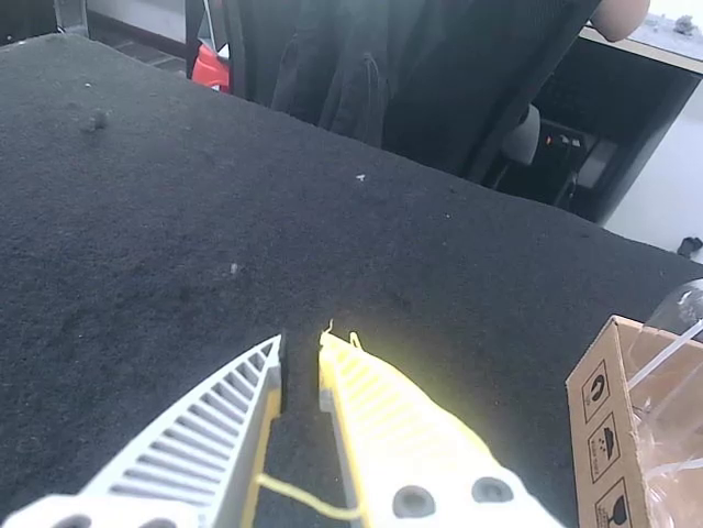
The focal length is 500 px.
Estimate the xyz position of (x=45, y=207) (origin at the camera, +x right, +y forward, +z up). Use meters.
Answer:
(-0.209, 0.358, 0.036)

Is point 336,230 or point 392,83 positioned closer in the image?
point 336,230

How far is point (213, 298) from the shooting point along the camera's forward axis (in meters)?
0.320

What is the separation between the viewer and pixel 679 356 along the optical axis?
257mm

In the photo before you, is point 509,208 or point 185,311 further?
point 509,208

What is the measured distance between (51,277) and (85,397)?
0.094m

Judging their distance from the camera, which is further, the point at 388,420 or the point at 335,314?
the point at 335,314

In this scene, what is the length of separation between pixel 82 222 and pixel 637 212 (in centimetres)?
167.3

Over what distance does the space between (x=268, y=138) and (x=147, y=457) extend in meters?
0.442

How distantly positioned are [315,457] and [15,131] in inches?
14.79

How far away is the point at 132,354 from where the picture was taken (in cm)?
27.8

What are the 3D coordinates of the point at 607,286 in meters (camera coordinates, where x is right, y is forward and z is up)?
(0.218, 0.407, -0.023)

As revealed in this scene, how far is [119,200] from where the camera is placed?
0.379m

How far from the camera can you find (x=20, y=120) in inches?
17.30

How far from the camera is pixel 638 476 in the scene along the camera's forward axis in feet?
0.678

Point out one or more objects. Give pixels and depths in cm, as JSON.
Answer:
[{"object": "box", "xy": [615, 418], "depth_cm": 24.1}]

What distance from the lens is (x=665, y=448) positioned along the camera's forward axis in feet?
0.903

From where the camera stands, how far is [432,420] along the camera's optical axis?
0.311 feet
